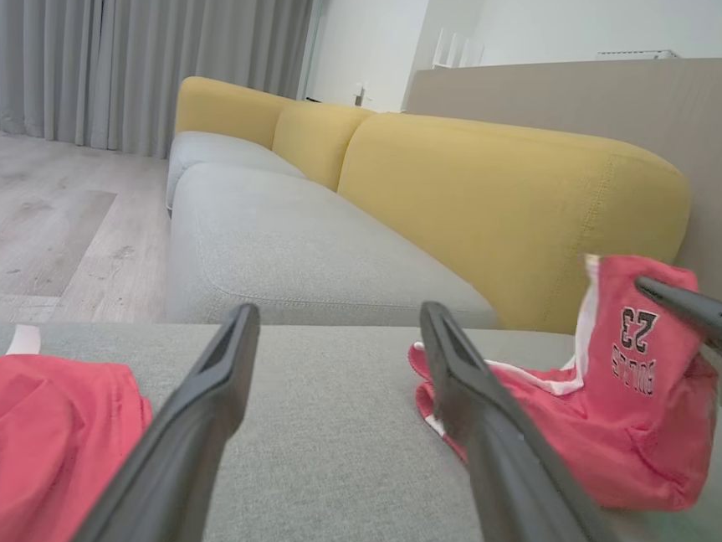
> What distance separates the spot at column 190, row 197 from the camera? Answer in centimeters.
101.9 cm.
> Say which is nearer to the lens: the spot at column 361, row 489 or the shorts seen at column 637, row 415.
The spot at column 361, row 489.
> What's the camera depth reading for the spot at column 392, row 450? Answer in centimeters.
27.1 cm.
